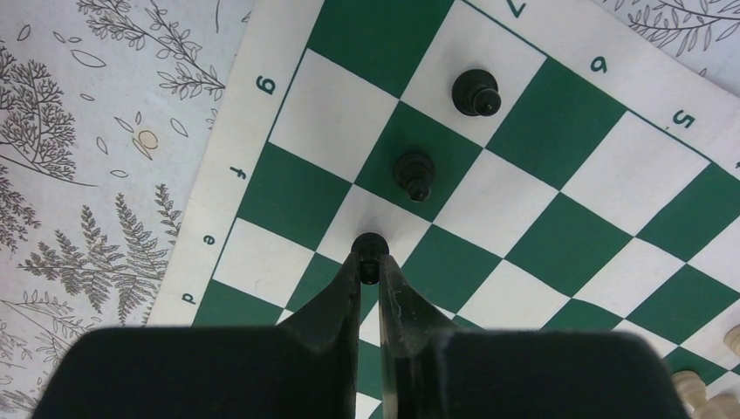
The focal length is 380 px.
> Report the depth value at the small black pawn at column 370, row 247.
Around 0.155 m.
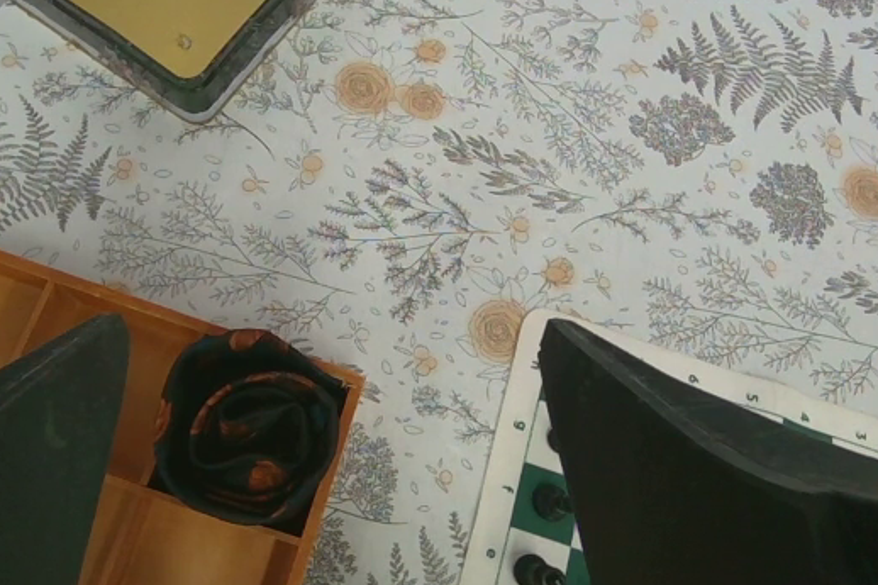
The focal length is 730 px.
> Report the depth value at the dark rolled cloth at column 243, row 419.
Around 0.363 m.
